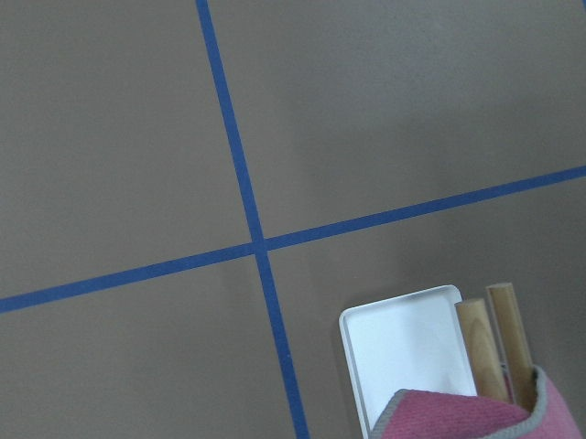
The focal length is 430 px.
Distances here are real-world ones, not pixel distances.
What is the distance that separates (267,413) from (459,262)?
0.666 feet

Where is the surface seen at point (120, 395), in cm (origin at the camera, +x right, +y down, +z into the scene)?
(-12.4, 12.5, 30.6)

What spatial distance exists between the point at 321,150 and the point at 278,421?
22.0 centimetres

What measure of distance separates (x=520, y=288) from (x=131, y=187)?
341 mm

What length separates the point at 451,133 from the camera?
1.286 feet

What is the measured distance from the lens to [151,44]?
0.357m

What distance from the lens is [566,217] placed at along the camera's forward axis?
39.8 cm

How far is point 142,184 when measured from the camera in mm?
335

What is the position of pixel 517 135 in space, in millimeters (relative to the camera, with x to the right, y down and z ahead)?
(213, -82, 404)

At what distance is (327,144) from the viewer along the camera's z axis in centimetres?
36.9

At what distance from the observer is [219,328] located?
1.069ft

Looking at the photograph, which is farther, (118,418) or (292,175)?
(292,175)

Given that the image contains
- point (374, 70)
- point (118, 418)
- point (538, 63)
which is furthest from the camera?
point (538, 63)

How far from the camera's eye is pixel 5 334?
0.983 feet

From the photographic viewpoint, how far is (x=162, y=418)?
1.010ft

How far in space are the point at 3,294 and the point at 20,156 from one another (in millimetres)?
103

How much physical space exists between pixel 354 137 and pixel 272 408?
0.762ft

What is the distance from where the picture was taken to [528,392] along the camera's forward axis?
246mm

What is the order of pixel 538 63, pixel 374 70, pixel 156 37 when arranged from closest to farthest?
1. pixel 156 37
2. pixel 374 70
3. pixel 538 63

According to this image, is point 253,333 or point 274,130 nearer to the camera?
point 253,333

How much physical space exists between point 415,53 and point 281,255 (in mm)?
230

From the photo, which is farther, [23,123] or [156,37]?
[156,37]

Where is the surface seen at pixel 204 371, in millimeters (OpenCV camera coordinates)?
(-66, 112, 319)
